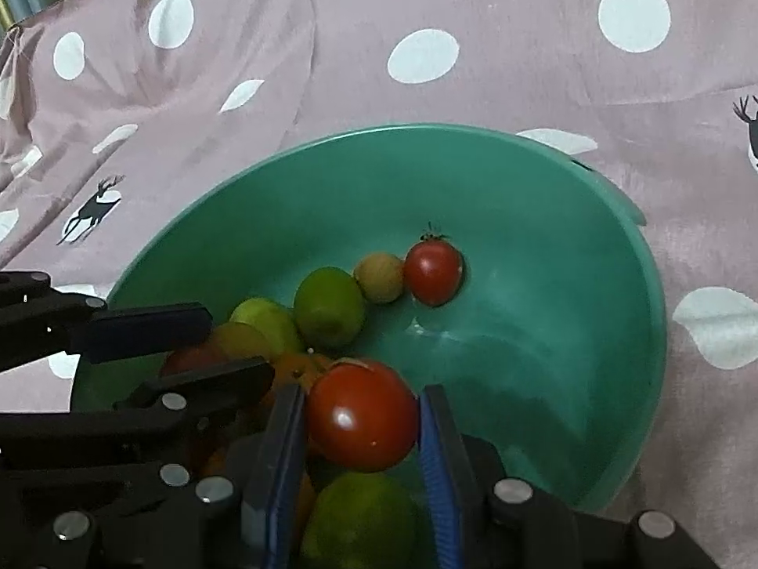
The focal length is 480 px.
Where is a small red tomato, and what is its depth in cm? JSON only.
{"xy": [434, 263], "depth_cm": 22.5}
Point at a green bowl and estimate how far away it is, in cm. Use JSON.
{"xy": [548, 352], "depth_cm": 19.3}
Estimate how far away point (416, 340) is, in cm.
22.3
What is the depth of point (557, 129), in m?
0.32
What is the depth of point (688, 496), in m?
0.14
